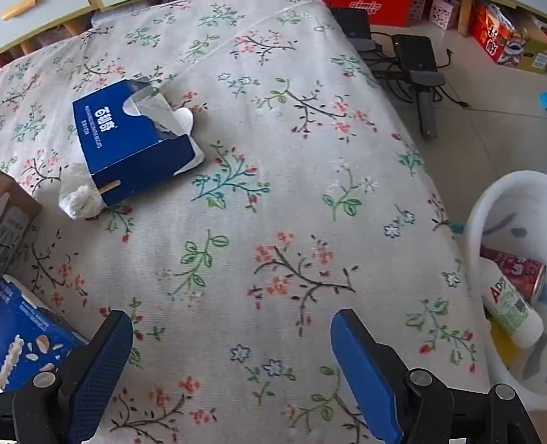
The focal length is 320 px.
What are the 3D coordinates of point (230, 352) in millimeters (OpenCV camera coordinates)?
(-20, 66, 151)

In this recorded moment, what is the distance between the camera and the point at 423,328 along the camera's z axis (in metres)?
0.15

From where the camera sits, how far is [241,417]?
137 mm

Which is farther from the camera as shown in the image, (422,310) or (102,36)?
(102,36)

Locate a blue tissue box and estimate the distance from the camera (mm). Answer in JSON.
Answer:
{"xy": [127, 136], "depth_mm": 179}

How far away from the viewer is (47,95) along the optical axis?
0.807 feet

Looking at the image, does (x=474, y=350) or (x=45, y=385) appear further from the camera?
(x=474, y=350)

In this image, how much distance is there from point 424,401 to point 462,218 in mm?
561

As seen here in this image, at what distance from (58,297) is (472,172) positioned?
699 mm

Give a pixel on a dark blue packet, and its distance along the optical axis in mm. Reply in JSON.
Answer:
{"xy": [23, 333], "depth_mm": 130}

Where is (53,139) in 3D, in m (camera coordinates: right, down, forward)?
(-0.185, -0.074, 0.220)

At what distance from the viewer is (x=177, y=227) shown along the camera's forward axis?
182 millimetres

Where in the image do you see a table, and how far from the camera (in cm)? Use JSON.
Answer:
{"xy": [283, 188], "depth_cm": 19.0}

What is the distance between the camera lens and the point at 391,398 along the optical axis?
6.9 centimetres

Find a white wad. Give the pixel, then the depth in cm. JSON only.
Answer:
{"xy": [83, 191], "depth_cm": 17.3}

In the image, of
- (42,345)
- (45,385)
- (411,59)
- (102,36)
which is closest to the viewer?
(45,385)

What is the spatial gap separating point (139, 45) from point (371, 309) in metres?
0.31

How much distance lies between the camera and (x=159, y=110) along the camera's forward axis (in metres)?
0.21

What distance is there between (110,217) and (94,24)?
74.2 cm

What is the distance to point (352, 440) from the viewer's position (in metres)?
0.13

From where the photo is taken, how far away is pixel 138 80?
239 millimetres
